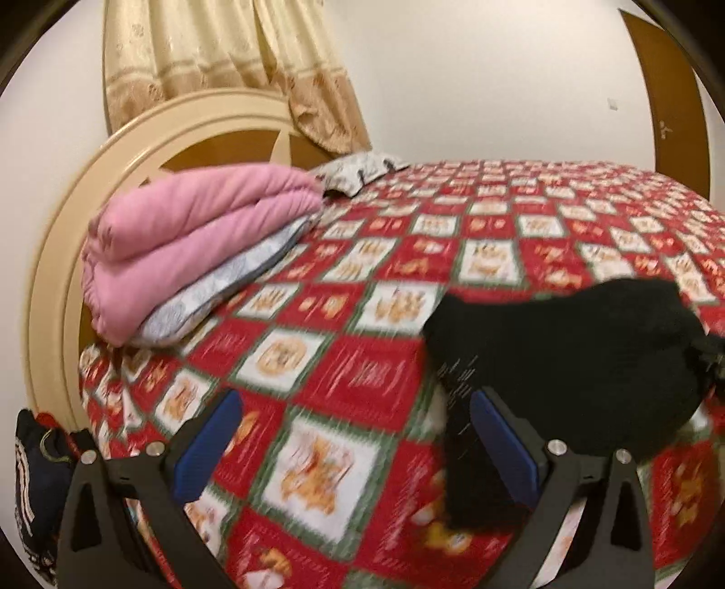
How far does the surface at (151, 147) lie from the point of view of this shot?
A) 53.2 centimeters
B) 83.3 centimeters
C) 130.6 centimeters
A
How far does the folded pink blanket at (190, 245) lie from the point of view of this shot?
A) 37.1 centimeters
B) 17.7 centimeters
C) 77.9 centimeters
A
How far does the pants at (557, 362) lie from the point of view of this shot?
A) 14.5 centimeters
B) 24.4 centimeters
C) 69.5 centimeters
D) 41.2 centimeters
A
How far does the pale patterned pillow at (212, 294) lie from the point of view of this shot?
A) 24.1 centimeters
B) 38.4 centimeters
B
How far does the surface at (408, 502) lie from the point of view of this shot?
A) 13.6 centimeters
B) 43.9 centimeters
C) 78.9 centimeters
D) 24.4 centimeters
A
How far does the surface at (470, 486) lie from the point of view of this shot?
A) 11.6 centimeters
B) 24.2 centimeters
A
